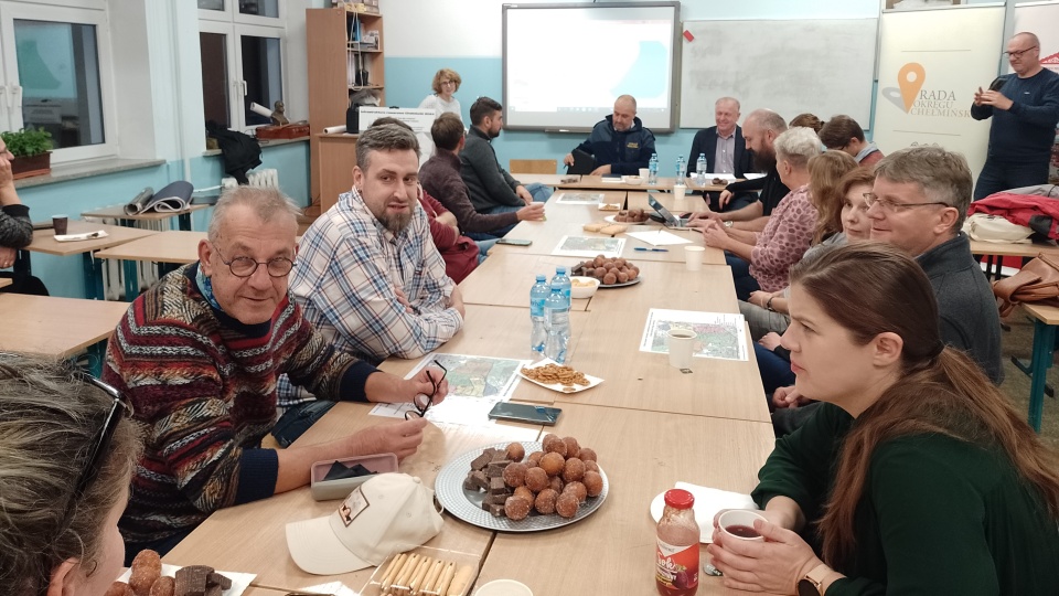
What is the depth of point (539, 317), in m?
2.71
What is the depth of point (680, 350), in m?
2.48
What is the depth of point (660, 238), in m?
4.57
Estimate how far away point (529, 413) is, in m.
2.12
